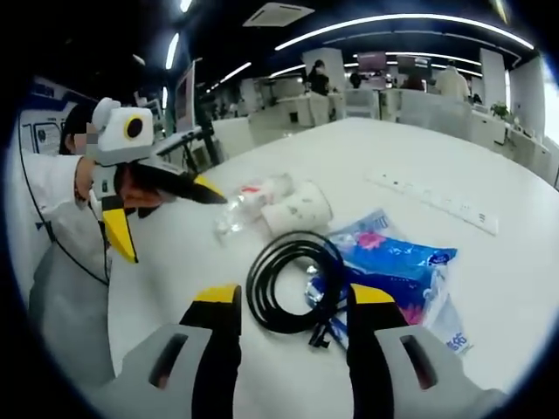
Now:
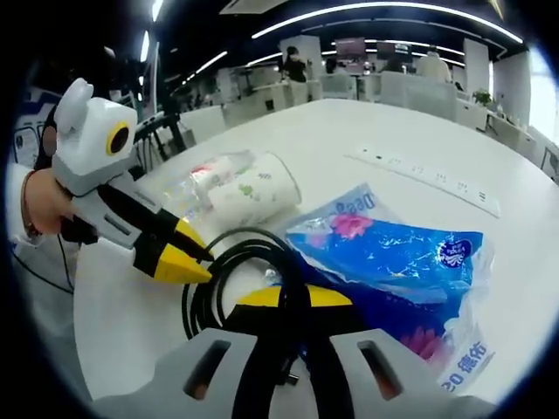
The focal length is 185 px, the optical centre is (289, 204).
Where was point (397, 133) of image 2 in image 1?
[414, 157]
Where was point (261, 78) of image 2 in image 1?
[285, 90]
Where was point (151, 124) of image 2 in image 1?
[190, 138]
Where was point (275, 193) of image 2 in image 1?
[314, 213]
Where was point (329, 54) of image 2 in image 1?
[351, 66]
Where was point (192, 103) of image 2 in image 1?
[217, 112]
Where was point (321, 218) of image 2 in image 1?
[349, 234]
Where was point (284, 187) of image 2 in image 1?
[321, 209]
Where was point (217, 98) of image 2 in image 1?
[242, 107]
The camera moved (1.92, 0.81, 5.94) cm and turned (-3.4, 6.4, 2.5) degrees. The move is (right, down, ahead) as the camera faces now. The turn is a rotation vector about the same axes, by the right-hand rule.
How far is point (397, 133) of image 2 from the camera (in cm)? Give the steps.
Match in image 1: (414, 157)
Lens distortion: too large to triangulate
Depth ≈ 36.8 cm
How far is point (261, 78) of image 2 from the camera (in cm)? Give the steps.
Match in image 1: (285, 90)
Lens distortion: too large to triangulate
Depth ≈ 424.3 cm
